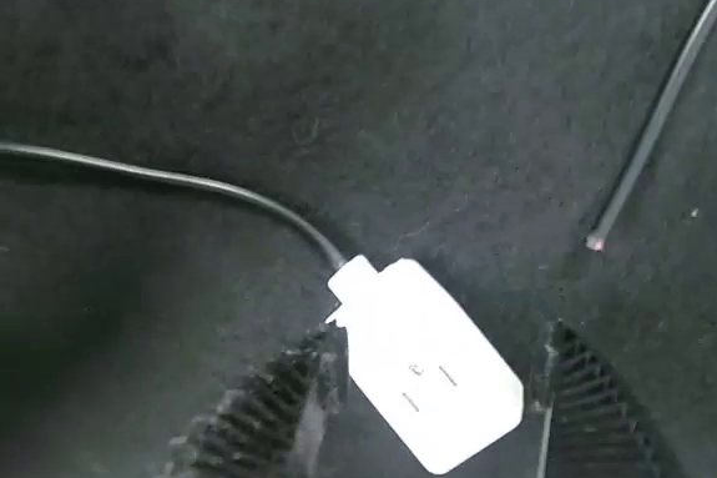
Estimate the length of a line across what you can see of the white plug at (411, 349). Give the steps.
Physical size ≈ 5.8 cm
Endpoints: (344, 267), (489, 445)
Size in the image = √((489 − 344)² + (445 − 267)²) = 230 px
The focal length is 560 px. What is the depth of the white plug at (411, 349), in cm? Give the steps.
Distance = focal length × physical size ÷ size in the image = 560 × 5.8 ÷ 230 = 14.1 cm
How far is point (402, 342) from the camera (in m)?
0.14
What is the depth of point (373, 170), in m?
0.14
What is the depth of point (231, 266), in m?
0.15
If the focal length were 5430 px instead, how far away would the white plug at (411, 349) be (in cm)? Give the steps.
Distance = focal length × physical size ÷ size in the image = 5430 × 5.8 ÷ 230 = 136.9 cm
